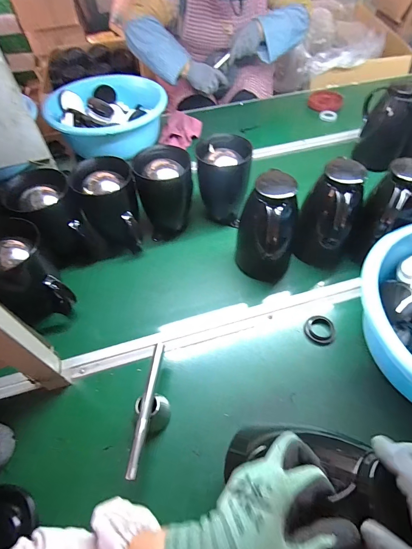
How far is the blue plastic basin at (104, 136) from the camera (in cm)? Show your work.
Edge pixels: (42, 108), (166, 108)
Real size ~ 37.4 cm
Size in pixels = 166 - 42 = 124 px
Focal length ~ 310 px
Depth = focal length * real size / size in pixels = 310 * 37.4 / 124 = 93.5 cm
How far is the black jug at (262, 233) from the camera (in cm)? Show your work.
Edge pixels: (277, 169), (258, 281)
Real size ~ 22.7 cm
Size in pixels = sqrt((277 - 258)**2 + (281 - 169)**2) = 114 px
Depth = focal length * real size / size in pixels = 310 * 22.7 / 114 = 61.7 cm
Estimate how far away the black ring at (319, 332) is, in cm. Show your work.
Edge pixels: (303, 330), (335, 330)
Real size ~ 6.1 cm
Size in pixels = 335 - 303 = 32 px
Depth = focal length * real size / size in pixels = 310 * 6.1 / 32 = 59.1 cm
